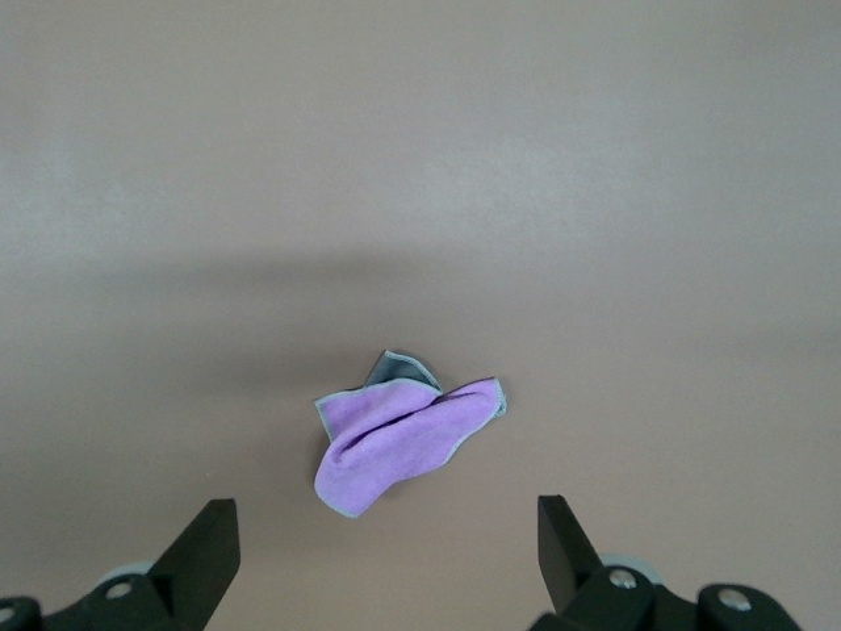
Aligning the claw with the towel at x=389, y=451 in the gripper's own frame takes 2 cm to the left and 11 cm down.
